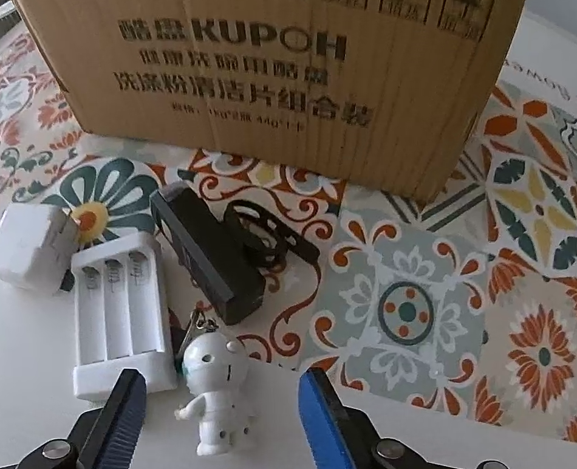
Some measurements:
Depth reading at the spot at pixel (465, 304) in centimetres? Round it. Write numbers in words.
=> eighteen centimetres
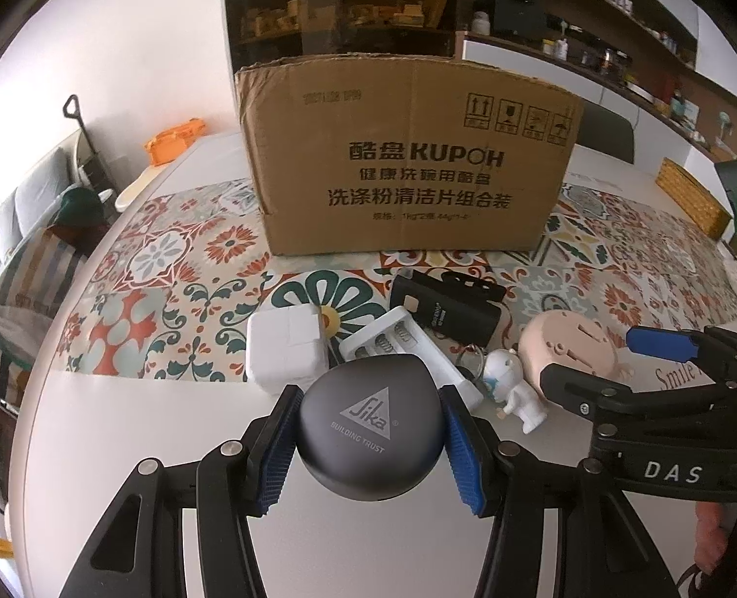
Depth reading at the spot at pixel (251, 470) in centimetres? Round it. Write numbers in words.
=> seven centimetres
